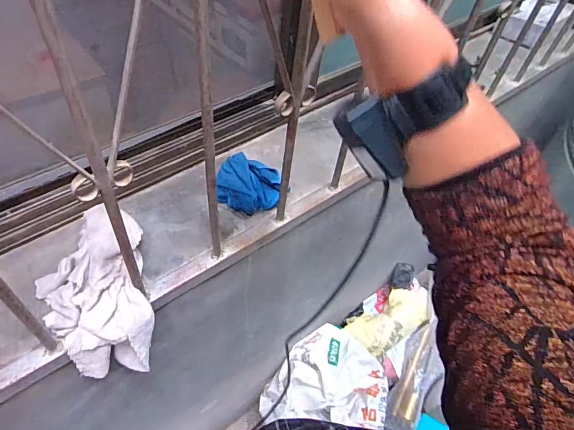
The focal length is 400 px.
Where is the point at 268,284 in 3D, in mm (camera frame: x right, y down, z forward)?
(-39, 135, 777)

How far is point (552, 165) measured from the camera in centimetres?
119.3

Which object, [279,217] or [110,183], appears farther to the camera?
[279,217]

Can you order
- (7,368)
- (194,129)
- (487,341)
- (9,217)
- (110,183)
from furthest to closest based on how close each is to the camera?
(194,129) → (9,217) → (7,368) → (110,183) → (487,341)

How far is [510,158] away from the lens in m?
0.31

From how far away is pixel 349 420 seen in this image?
1.21m

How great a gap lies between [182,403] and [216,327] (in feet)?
0.96

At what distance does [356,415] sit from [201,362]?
63.4cm

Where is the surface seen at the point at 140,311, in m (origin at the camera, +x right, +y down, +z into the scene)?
(-0.194, 0.126, 0.506)

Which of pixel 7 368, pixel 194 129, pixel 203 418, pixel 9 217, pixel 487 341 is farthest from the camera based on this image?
pixel 203 418

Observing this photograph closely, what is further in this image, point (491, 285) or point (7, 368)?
point (7, 368)

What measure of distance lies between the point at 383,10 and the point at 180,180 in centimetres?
49.3

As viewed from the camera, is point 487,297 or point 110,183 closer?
point 487,297

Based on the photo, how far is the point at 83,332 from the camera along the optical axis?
19.06 inches

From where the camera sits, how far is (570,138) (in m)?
1.16

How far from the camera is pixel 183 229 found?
63.2 centimetres

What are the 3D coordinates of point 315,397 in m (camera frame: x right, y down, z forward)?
(0.077, 0.530, 1.158)

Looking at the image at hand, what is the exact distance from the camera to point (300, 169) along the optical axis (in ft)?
2.34

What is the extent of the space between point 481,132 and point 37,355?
537 millimetres

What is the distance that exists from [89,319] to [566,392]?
0.48 metres

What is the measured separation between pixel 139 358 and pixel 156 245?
0.557 ft

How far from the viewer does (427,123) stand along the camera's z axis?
30.8 cm

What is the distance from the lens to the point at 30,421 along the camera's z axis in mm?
537
